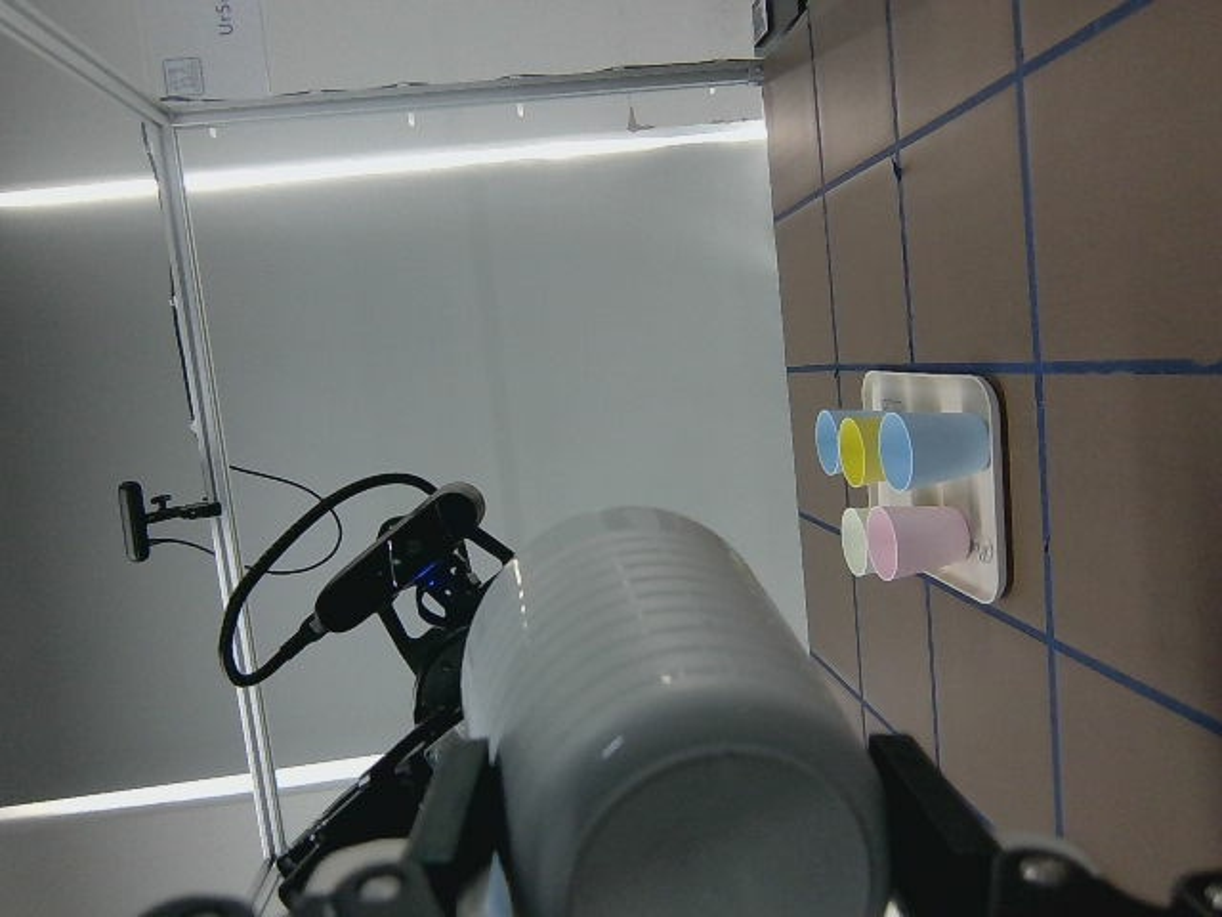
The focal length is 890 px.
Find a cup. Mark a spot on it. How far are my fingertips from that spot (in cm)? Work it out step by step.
Where the fingertips would meet: pixel (680, 778), depth ≈ 16.0 cm
Cup: pixel (913, 539), depth ≈ 87.3 cm
Forward = object depth − fingertip depth = 87.3 − 16.0 = 71.3 cm
Right of the fingertips ≈ 28.2 cm
Down from the fingertips ≈ 2.2 cm
Total distance = √(forward² + right² + down²) = √(71.3² + 28.2² + 2.2²) = 76.7 cm
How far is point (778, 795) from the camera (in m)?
0.121
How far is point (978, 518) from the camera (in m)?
0.869
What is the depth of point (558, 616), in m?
0.150
